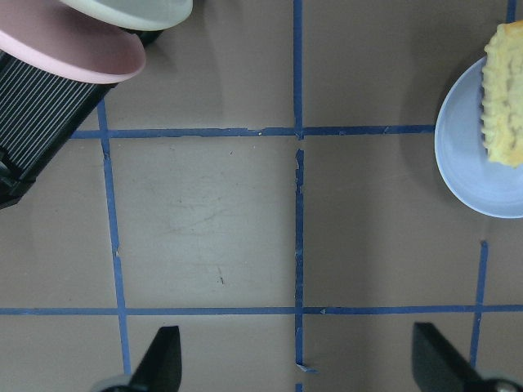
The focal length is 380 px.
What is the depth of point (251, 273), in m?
0.501
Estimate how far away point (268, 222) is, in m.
0.486
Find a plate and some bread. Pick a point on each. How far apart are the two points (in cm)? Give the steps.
Plate: pixel (489, 187), depth ≈ 46.7 cm
Bread: pixel (502, 118), depth ≈ 40.6 cm
Offset across the image ≈ 7.6 cm
Depth offset = 46.7 - 40.6 = 6.1 cm
Total distance = √(offset across the image² + depth offset²) = √(7.6² + 6.1²) = 9.7 cm
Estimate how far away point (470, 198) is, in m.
0.458
